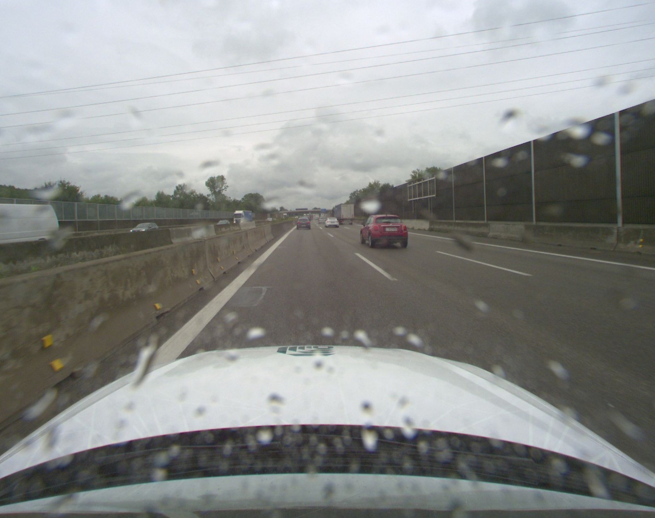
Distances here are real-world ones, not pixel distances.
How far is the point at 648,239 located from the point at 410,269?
1097 centimetres

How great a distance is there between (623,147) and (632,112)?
1570 millimetres

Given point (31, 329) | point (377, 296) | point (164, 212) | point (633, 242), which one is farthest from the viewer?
point (164, 212)

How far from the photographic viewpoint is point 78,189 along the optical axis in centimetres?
4134

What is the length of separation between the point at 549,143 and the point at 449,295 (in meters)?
19.6

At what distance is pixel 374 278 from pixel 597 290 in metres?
4.24

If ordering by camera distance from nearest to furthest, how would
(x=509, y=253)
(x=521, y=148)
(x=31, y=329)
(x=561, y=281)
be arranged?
(x=31, y=329)
(x=561, y=281)
(x=509, y=253)
(x=521, y=148)

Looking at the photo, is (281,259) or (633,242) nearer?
(281,259)

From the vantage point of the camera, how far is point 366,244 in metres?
18.4

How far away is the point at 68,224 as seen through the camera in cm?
1880

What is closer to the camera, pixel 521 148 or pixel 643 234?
pixel 643 234

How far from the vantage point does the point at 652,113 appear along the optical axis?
1503 centimetres

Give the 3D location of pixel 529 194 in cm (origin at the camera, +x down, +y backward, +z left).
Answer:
(-426, -2354, -1312)

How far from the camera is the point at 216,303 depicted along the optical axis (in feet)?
19.5

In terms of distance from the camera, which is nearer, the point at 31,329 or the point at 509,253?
the point at 31,329

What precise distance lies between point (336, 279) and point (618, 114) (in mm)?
17346

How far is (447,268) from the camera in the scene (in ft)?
32.6

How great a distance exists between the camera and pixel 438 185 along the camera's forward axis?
38360 millimetres

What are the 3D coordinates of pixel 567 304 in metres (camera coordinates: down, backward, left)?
(0.70, -6.21, -3.92)

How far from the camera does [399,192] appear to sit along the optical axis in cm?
5424

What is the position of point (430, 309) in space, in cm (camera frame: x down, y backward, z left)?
(77, -583, -161)

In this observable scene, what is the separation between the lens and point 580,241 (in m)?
17.3

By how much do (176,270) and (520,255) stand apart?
38.6 feet
